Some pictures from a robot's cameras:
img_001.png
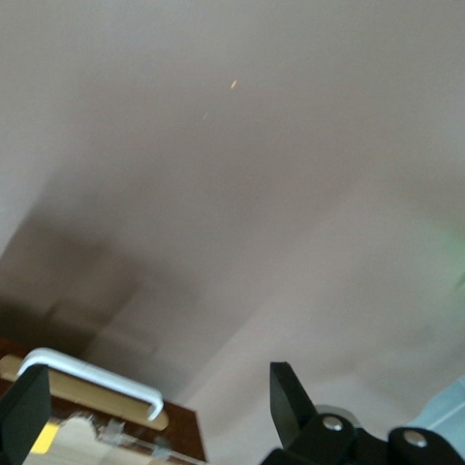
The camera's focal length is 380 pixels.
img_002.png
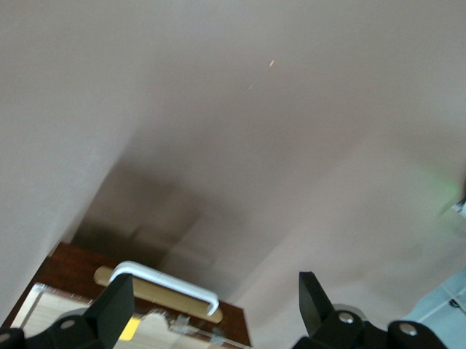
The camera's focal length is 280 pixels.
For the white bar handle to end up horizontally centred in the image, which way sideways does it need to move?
Right
